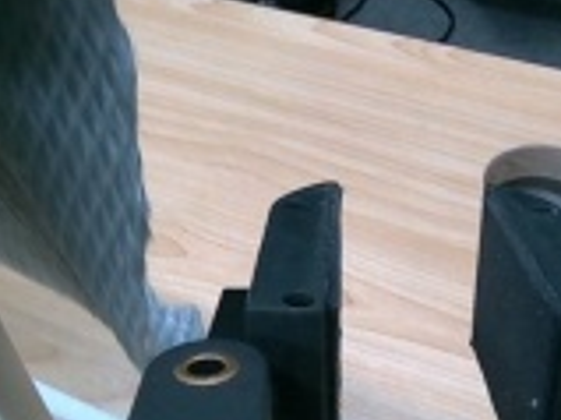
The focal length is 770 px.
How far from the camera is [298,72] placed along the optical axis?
377mm

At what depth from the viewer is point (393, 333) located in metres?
0.252

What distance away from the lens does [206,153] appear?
33.6 cm

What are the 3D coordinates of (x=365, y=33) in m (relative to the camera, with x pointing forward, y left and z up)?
(0.399, -0.045, 0.092)

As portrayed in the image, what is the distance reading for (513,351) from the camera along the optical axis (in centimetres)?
8.8

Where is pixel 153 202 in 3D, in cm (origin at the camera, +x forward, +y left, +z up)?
(31.5, 5.0, 0.3)

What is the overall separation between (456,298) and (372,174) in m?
0.074

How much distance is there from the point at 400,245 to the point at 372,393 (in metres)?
0.066

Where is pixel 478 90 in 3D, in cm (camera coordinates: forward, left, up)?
(35.2, -9.3, 5.6)

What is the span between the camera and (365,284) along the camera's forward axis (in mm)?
270

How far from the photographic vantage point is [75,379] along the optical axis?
0.249m

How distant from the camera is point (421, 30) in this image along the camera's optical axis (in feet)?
5.293

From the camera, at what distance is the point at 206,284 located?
279 millimetres

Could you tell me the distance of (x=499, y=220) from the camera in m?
0.095

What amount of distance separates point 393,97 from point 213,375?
29.8 cm
